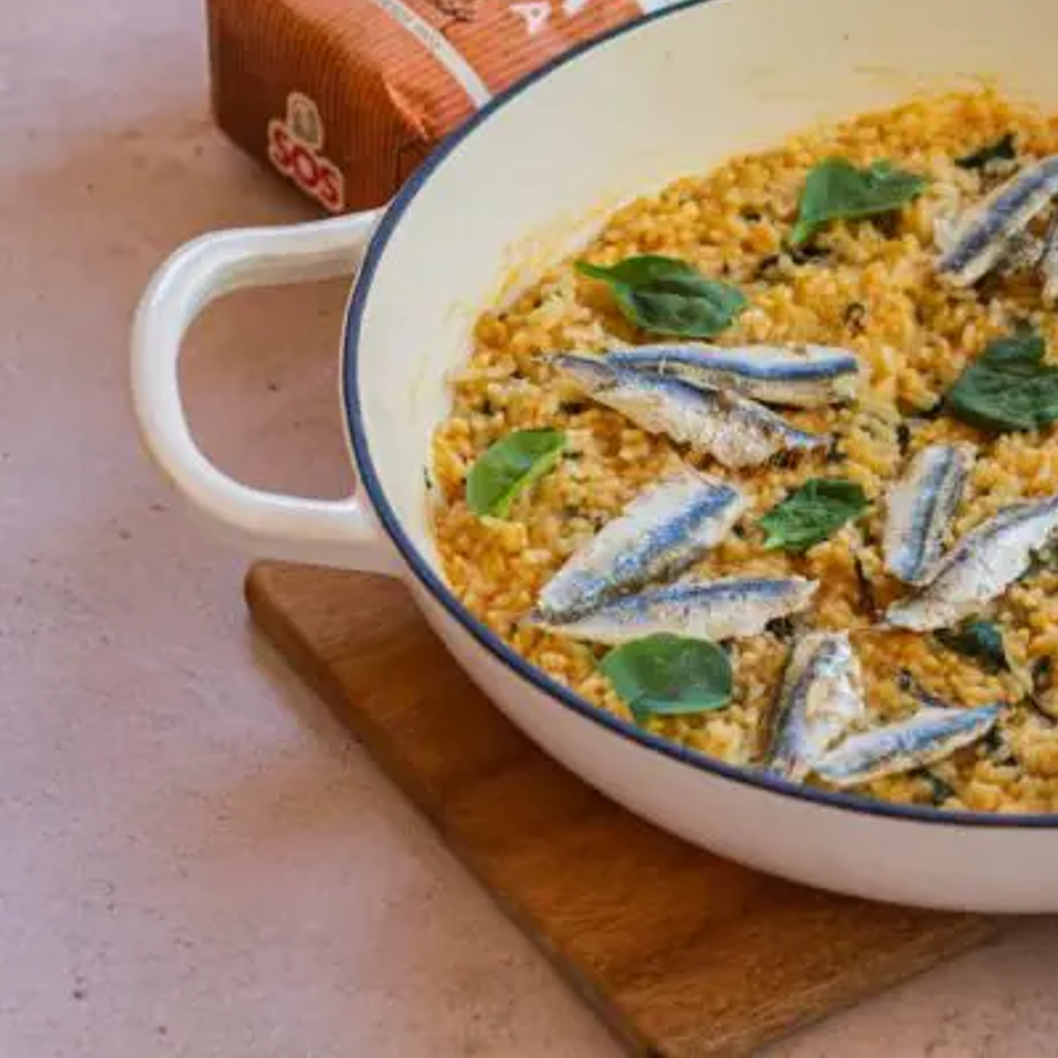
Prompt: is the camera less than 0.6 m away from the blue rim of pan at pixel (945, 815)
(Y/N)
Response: N

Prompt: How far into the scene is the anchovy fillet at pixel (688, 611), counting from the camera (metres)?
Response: It's roughly 0.890 m from the lens.

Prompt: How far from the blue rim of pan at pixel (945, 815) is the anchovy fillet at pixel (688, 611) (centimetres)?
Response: My estimate is 10.8 cm.

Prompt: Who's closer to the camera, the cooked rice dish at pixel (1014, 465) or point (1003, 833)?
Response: It looks like point (1003, 833) is nearer.

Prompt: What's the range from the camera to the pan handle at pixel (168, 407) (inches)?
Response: It's 34.1 in away.

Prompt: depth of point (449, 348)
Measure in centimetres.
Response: Somewhere near 97.9 cm.

